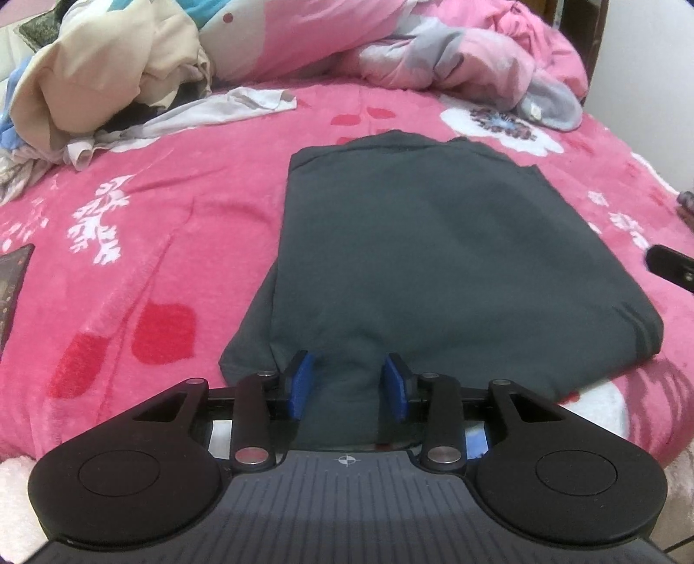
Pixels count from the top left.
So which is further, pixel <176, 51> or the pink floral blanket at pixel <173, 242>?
pixel <176, 51>
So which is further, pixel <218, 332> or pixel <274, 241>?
pixel <274, 241>
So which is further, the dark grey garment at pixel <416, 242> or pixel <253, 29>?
pixel <253, 29>
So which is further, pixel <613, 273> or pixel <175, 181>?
pixel <175, 181>
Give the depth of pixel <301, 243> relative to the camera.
about 20cm
